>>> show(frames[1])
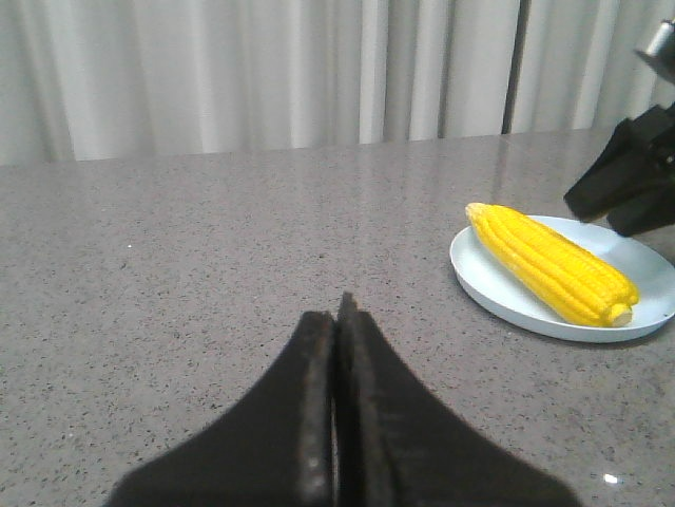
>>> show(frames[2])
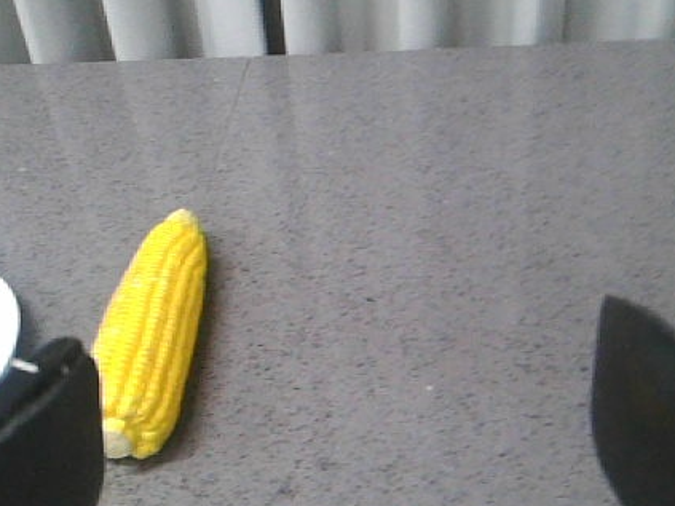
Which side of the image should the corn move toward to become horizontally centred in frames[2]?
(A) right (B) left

(A)

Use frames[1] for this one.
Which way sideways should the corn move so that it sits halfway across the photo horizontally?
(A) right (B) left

(B)

